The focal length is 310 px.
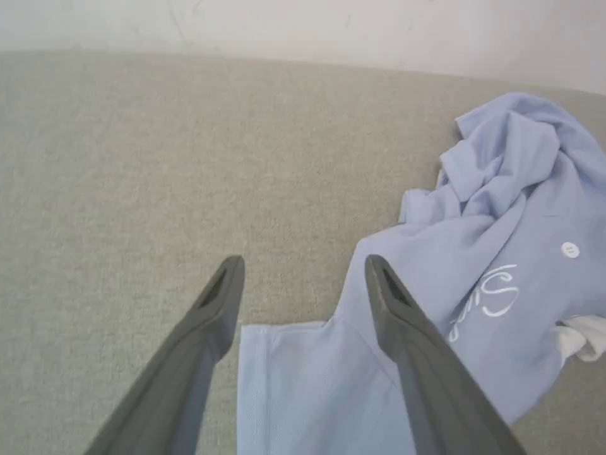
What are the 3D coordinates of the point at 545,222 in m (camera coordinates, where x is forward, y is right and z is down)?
(0.222, 0.180, -0.003)

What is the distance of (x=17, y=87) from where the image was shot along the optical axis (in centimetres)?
29.8

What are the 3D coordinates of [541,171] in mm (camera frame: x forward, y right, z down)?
(246, 198, -46)

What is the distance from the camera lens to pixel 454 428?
0.174ft

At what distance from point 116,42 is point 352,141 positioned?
1.420 feet

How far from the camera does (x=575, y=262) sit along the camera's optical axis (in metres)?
0.20

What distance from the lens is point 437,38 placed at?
51.6 cm

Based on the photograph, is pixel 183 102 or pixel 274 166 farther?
pixel 183 102

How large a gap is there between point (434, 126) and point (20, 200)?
0.38 metres

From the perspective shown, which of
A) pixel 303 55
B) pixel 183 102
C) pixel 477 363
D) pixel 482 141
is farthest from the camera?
pixel 303 55

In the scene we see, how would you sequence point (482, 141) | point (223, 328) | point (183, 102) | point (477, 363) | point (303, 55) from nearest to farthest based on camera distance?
1. point (223, 328)
2. point (477, 363)
3. point (482, 141)
4. point (183, 102)
5. point (303, 55)

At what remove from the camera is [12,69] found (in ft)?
1.03

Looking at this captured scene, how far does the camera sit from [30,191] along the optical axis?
0.23 meters

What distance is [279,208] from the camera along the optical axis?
248 mm

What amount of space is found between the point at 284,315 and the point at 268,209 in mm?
83

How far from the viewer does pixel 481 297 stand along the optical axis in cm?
19.3

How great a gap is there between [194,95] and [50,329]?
0.766ft

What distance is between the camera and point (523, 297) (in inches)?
7.37

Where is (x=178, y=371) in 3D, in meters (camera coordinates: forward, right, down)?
(0.065, -0.025, 0.030)

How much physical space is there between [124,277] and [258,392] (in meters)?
0.11

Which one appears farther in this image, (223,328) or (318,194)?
(318,194)

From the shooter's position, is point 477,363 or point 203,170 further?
point 203,170

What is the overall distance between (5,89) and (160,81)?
5.67 inches
